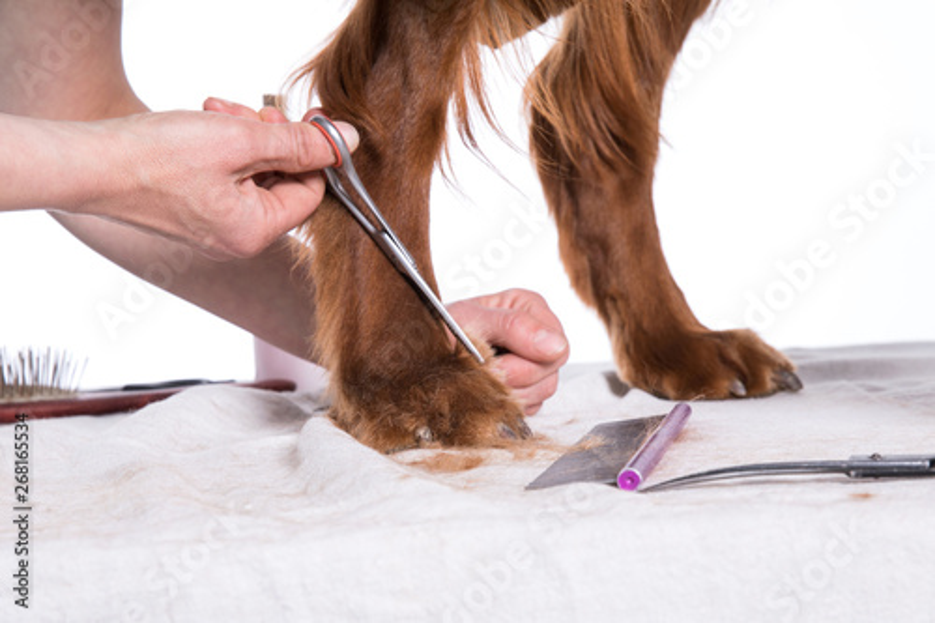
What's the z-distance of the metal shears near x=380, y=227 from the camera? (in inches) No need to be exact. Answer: 31 in
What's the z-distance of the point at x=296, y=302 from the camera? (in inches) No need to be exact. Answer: 41 in
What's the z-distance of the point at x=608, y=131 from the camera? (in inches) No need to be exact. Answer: 41 in
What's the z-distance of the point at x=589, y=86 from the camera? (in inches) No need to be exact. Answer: 41 in
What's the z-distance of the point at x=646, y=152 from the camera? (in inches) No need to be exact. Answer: 41 in
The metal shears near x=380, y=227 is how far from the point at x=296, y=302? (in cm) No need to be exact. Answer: 27 cm
